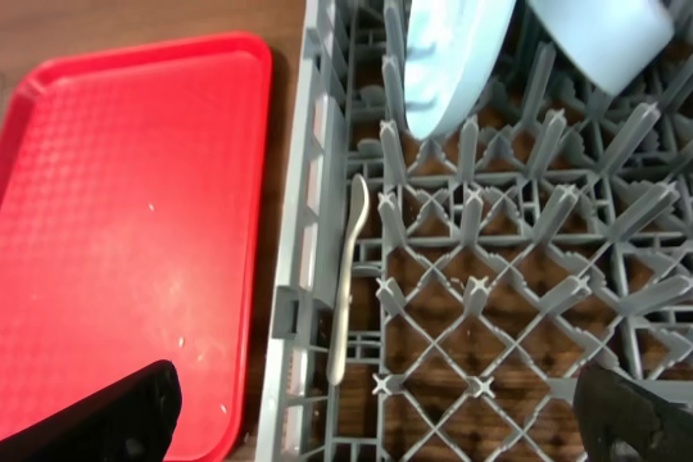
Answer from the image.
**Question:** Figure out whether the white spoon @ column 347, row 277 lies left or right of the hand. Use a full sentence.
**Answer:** To reach the white spoon @ column 347, row 277, the hand has to go left.

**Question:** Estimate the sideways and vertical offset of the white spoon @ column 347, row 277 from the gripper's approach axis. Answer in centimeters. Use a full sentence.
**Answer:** The alignment correction needed for the white spoon @ column 347, row 277 in gripper coordinates is 2.3cm to the left and 8.8cm down.

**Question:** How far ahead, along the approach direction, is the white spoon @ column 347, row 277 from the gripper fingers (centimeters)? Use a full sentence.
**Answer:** The white spoon @ column 347, row 277 lies ahead of the gripper tips, along the gripper axis, by 19.1cm.

